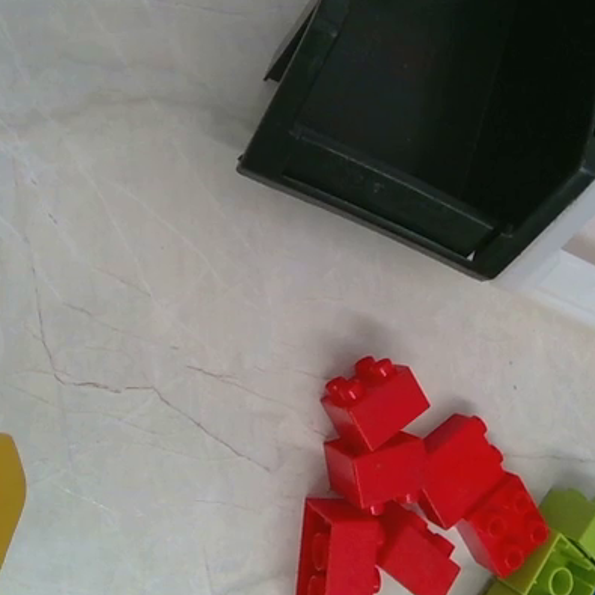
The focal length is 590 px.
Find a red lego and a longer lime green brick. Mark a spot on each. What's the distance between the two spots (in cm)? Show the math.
Red lego: at (505, 527), depth ≈ 25.2 cm
Longer lime green brick: at (585, 520), depth ≈ 25.9 cm
Offset in the image plane ≈ 3.8 cm
Depth offset = 25.9 - 25.2 = 0.7 cm
Straight-line distance = sqrt(offset in the image plane^2 + depth offset^2) = sqrt(3.8^2 + 0.7^2) = 3.9 cm
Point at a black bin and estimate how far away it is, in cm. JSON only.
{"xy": [448, 73], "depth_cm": 29.6}
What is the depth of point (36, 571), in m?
0.210
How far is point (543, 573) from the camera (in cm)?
25.9
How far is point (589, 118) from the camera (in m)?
0.227
